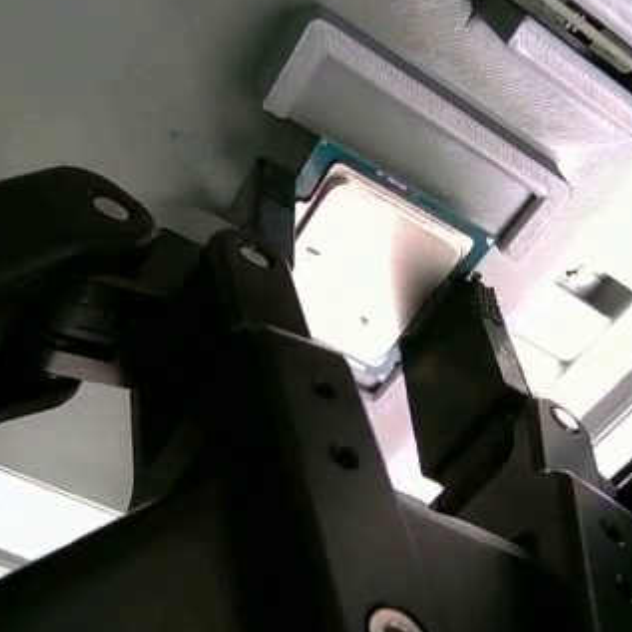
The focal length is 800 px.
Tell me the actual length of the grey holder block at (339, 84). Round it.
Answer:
Roughly 6 cm
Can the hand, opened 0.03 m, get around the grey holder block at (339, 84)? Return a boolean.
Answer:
True
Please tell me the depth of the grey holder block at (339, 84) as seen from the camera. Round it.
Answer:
Roughly 14 cm
